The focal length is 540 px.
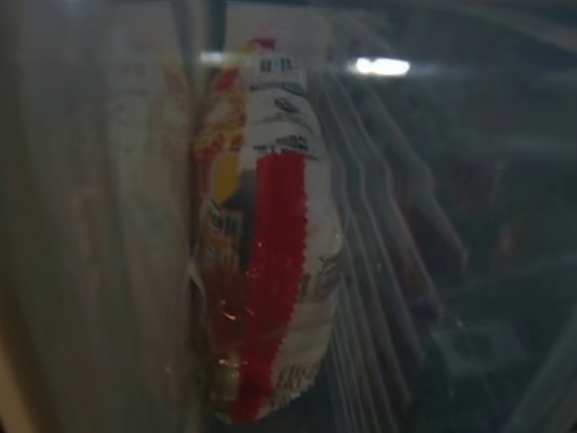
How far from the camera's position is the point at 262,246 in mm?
119

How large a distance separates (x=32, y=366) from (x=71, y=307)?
0.063 ft

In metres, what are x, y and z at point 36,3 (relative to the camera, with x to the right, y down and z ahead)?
(-0.070, -0.060, 0.143)

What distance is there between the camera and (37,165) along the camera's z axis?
0.14 m

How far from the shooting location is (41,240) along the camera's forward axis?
143mm

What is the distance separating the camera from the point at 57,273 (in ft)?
0.48

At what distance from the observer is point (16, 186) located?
0.14m

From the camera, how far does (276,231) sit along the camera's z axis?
12.0 centimetres

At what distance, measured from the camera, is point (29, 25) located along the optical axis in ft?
0.46

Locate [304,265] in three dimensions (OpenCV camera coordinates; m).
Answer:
(0.004, 0.011, 0.121)

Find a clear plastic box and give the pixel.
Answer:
(256, 248)

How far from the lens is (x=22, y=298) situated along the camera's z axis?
5.53 inches
